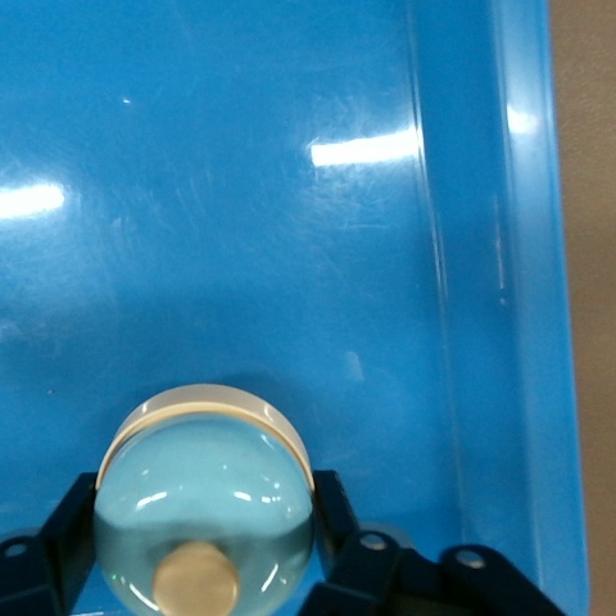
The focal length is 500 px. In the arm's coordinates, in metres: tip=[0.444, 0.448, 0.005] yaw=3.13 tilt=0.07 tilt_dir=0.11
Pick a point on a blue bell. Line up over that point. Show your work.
Blue bell: pixel (205, 494)
Where the gripper would land: (207, 490)
Offset right in the image ~ 0.006 m
Offset up in the image ~ 0.023 m
Image right, in the arm's axes = (cos(yaw), sin(yaw)) = (cos(3.13), sin(3.13)) = (-1.000, 0.012)
Image up, in the arm's axes = (-sin(yaw), cos(yaw)) = (-0.012, -1.000)
Move = offset right * image right + offset up * image up = 0.006 * (-1.000, 0.012) + 0.023 * (-0.012, -1.000) = (-0.006, -0.023) m
Goal = tip + move = (0.444, 0.448) + (-0.006, -0.023) = (0.438, 0.425) m
Length of the move = sqrt((-0.006)**2 + (-0.023)**2) = 0.024 m
Already lined up (within 0.02 m)? 0.024 >= 0.02, so no
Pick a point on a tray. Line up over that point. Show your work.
Tray: pixel (212, 167)
Where the gripper would land: (207, 490)
Offset right in the image ~ 0.004 m
Offset up in the image ~ 0.105 m
Image right, in the arm's axes = (cos(yaw), sin(yaw)) = (cos(3.13), sin(3.13)) = (-1.000, 0.012)
Image up, in the arm's axes = (-sin(yaw), cos(yaw)) = (-0.012, -1.000)
Move = offset right * image right + offset up * image up = 0.004 * (-1.000, 0.012) + 0.105 * (-0.012, -1.000) = (-0.005, -0.105) m
Goal = tip + move = (0.444, 0.448) + (-0.005, -0.105) = (0.439, 0.343) m
Length of the move = sqrt((-0.005)**2 + (-0.105)**2) = 0.105 m
Already lined up (within 0.02 m)? 0.105 >= 0.02, so no
